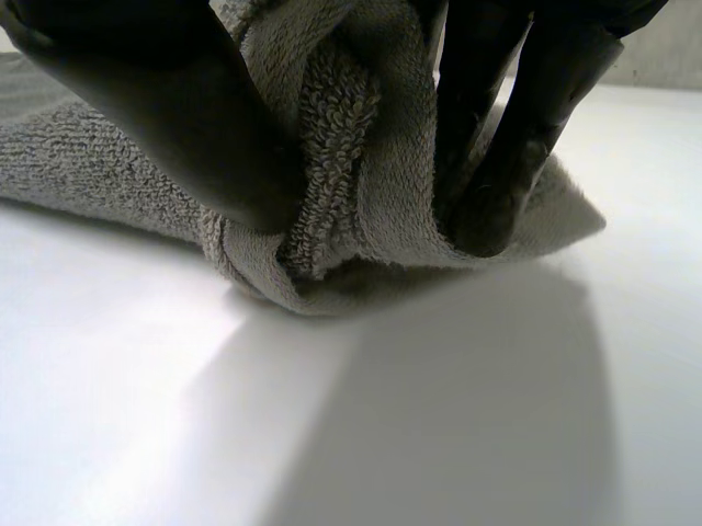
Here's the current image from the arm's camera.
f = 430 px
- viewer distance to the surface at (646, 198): 0.23 m.
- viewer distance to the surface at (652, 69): 0.55 m.
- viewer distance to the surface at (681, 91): 0.54 m.
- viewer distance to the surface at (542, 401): 0.13 m.
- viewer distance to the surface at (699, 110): 0.46 m.
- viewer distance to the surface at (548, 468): 0.11 m.
